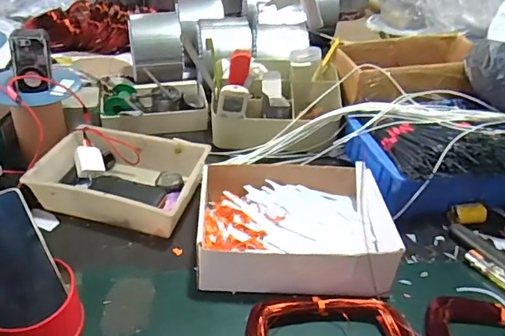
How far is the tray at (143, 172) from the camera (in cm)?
70.3
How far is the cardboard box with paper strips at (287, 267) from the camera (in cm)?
60.2
